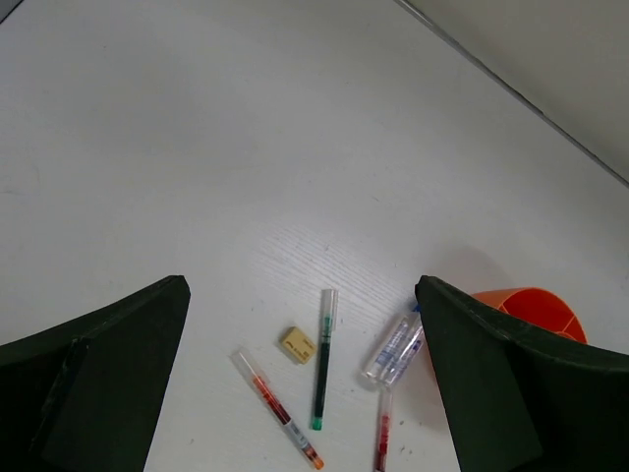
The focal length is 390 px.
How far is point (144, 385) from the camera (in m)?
0.114
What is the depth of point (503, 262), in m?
0.506
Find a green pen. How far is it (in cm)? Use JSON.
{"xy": [330, 295], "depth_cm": 41.0}
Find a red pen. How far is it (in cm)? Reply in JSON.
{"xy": [385, 393], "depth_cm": 41.4}
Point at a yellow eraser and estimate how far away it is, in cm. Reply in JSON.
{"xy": [296, 341], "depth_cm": 37.7}
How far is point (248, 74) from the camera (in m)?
0.418
